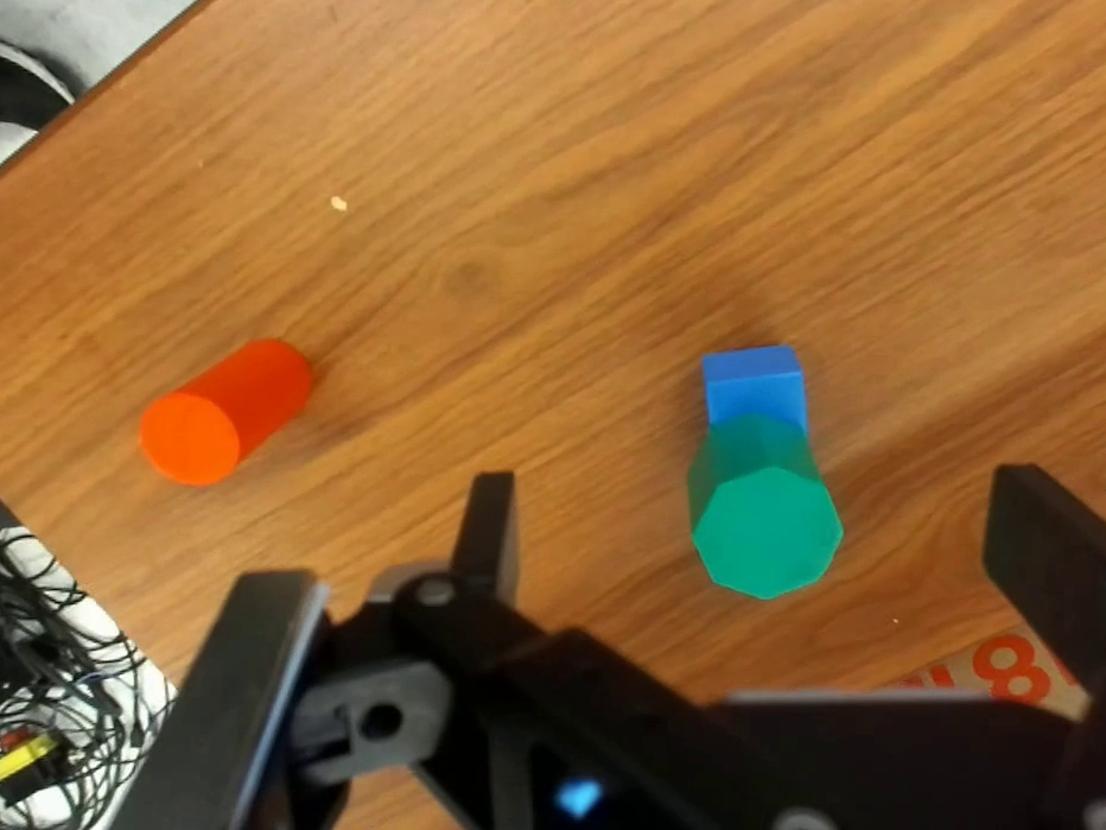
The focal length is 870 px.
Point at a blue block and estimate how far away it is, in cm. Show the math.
Pixel: (754, 377)
Edges: (706, 399), (804, 388)
Size in the image = √((804 − 706)² + (399 − 388)²) = 99 px
Real size ≈ 2.9 cm
Distance = focal length × real size / size in the image = 870 × 2.9 / 99 = 25.5 cm
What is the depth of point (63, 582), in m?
1.258
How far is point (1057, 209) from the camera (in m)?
0.280
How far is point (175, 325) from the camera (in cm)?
31.7
